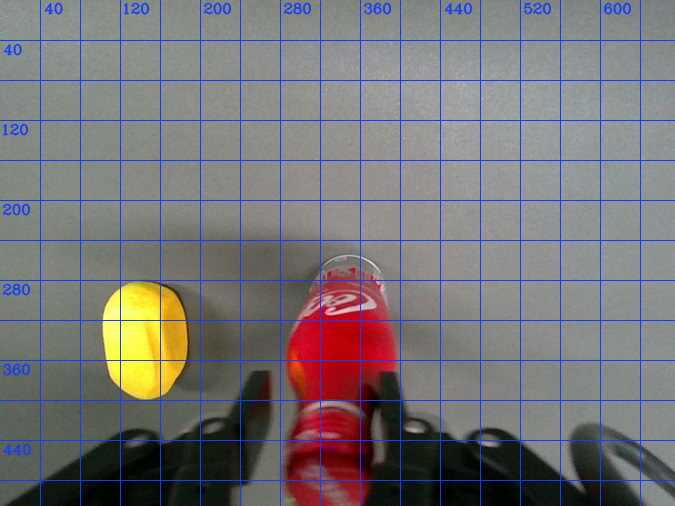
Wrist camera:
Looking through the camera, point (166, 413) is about 31.3cm away.
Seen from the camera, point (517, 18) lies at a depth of 24.9cm.
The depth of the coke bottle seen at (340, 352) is 14.8cm.
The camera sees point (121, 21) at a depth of 25.3cm.
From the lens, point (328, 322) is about 16.4cm away.
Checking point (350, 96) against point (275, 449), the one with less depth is point (350, 96).
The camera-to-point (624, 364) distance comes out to 29.9cm.
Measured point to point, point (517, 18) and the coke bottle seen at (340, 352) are 23.5cm apart.
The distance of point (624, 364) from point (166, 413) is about 35.0cm.
